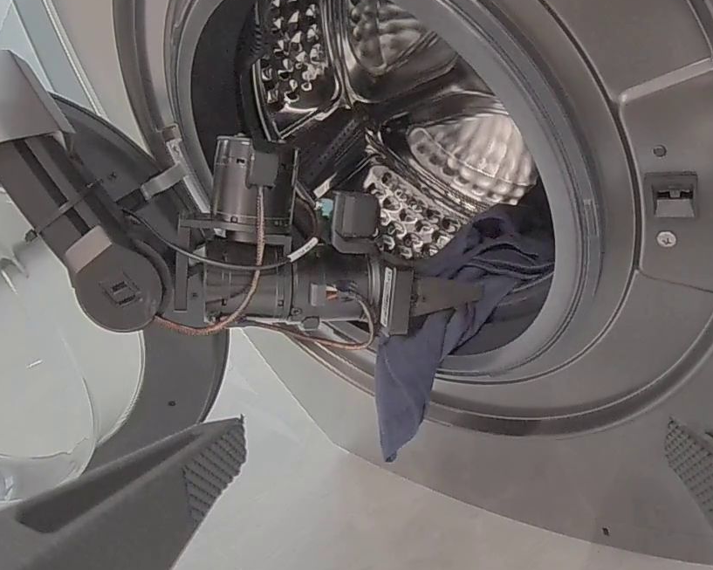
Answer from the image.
Input: What is the depth value of the surface at (705,349)? No need to be exact.
Output: 7 inches
Input: How far away from the viewer does the surface at (456,18) sit? No need to be exact.
Output: 6 inches
Input: depth check: the surface at (536,468) beyond the surface at (555,555)?
Output: No
